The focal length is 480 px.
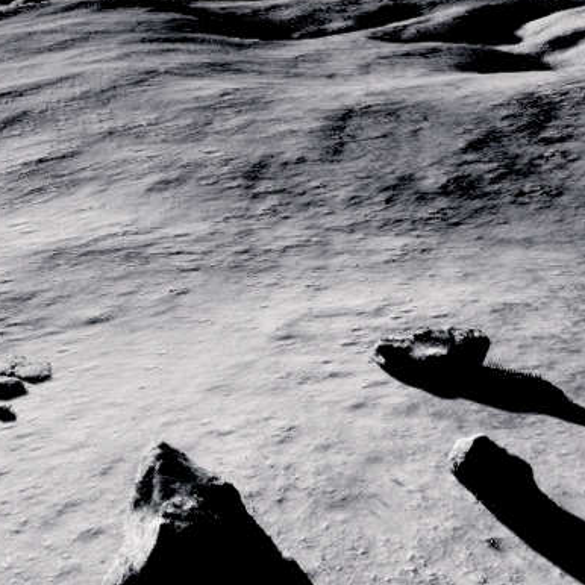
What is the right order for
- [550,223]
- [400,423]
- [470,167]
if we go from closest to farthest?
1. [400,423]
2. [550,223]
3. [470,167]

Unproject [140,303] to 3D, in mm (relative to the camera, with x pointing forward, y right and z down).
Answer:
(21269, -6913, 541)

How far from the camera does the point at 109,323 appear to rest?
1944 centimetres

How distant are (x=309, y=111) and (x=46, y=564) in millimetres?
55472

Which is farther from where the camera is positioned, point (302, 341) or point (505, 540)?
point (302, 341)

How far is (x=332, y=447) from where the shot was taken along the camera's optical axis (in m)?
12.0

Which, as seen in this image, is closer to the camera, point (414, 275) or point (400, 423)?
point (400, 423)

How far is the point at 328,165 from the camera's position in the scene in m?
43.5

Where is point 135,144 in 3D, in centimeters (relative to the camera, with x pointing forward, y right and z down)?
(5089, -1639, -1492)

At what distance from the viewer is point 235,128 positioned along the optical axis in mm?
53353

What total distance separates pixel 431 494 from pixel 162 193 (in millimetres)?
33079

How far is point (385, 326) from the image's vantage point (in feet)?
66.8

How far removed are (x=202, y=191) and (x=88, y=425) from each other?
93.6 ft

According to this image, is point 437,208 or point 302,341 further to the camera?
point 437,208

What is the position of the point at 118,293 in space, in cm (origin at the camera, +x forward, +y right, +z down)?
(2228, -826, 6)

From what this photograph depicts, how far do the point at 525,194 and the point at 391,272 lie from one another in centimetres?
1680

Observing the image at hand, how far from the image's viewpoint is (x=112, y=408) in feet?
43.1

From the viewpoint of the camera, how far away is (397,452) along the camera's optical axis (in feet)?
39.5

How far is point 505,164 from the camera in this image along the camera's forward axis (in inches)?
1707

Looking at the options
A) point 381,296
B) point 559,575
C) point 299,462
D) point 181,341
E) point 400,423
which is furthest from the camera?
point 381,296

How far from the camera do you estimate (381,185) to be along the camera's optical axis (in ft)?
131

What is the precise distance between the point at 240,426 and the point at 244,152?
3797 centimetres

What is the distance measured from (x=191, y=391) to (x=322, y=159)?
111 ft
